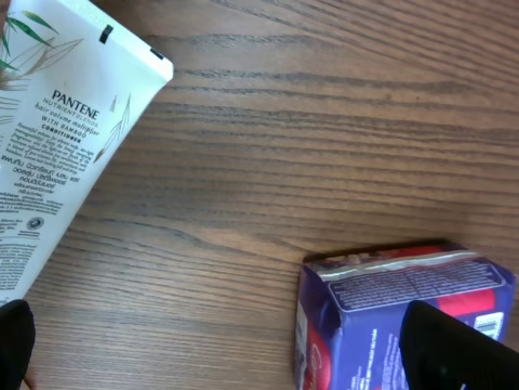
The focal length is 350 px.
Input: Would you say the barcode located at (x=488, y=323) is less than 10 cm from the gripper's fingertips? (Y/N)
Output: N
